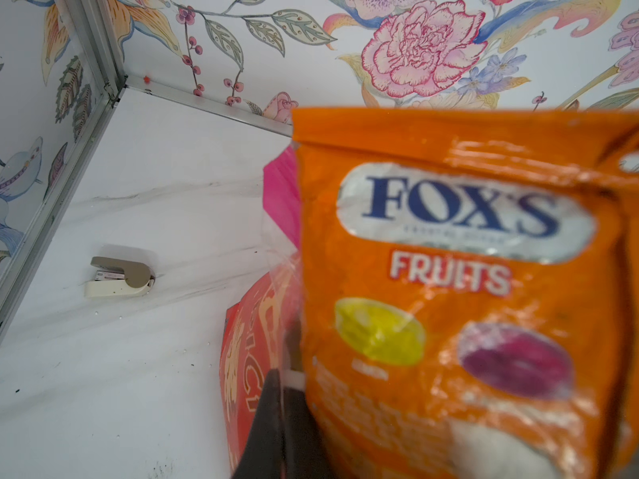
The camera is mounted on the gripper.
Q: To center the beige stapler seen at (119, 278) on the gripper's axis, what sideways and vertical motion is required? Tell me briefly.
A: It's 17.9 cm left and 8.5 cm down.
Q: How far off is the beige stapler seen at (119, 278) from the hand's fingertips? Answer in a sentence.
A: The fingertips are 26.8 cm from the beige stapler seen at (119, 278).
